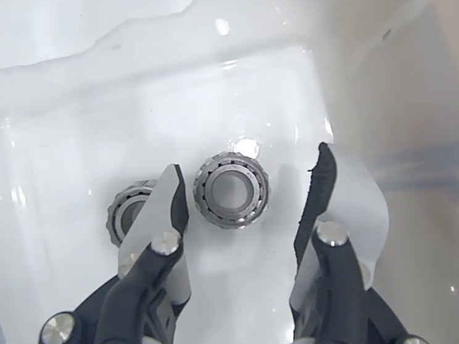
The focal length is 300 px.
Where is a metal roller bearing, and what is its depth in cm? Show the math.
Pixel: (231, 190)
Opposite edges: (195, 175), (265, 206)
Span in pixels = √((265 - 195)² + (206 - 175)²) = 77 px
True span ≈ 3.6 cm
Distance from the camera = focal length · true span / span in pixels = 300 · 3.6 / 77 = 14.0 cm
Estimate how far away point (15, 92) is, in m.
0.151
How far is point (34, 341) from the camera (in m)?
0.150
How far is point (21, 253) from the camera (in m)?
0.152
